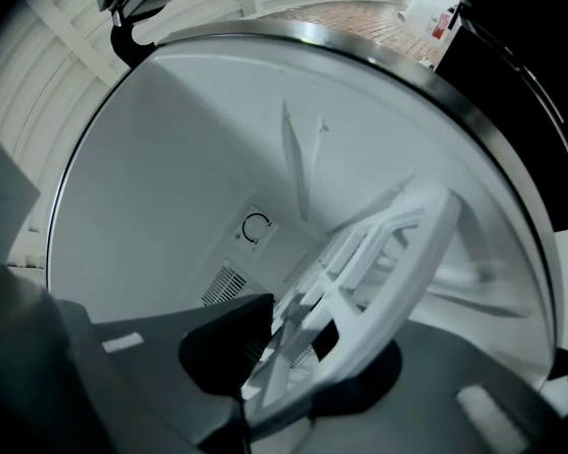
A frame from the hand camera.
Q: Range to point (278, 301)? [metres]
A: 0.223 m
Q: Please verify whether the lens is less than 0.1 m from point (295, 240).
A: no
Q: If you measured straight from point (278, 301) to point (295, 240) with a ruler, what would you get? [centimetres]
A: 9.6 cm
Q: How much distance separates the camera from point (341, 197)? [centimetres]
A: 7.2 cm
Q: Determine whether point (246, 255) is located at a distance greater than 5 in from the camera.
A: yes
